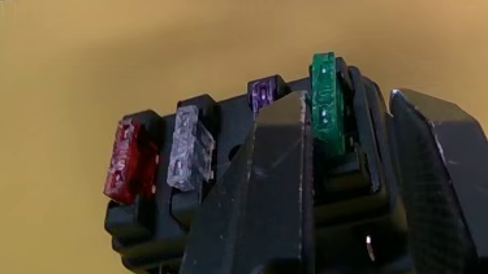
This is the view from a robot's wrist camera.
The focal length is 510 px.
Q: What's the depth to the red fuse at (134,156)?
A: Looks like 0.115 meters.
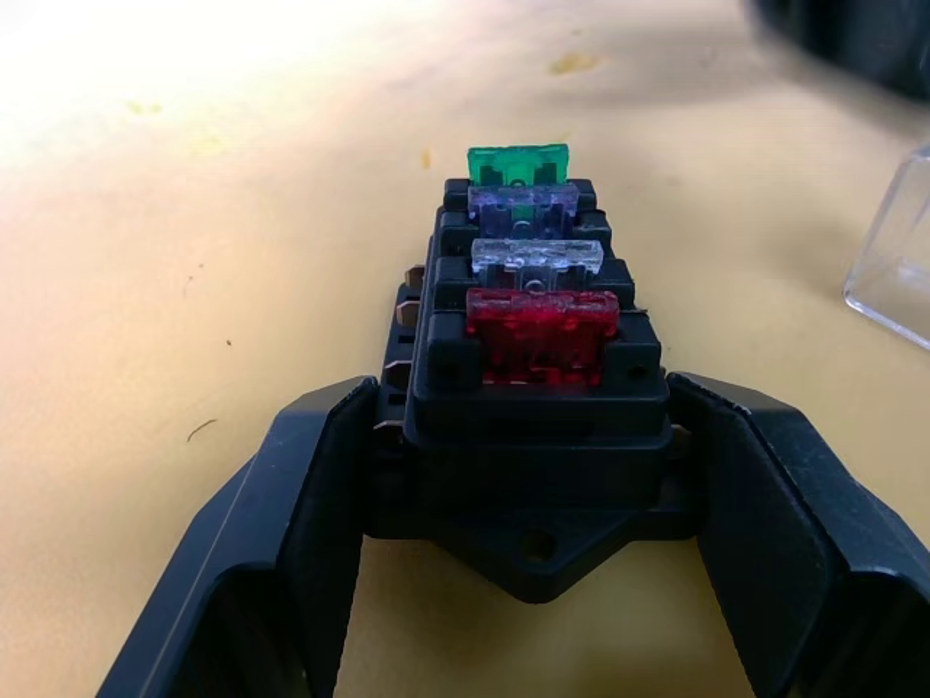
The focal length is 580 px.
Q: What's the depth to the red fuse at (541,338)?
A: Looks like 0.076 meters.
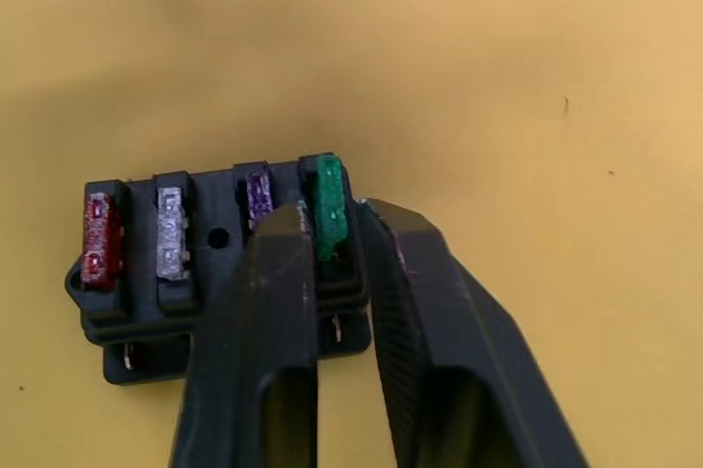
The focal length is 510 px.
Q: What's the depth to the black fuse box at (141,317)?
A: Looks like 0.105 meters.
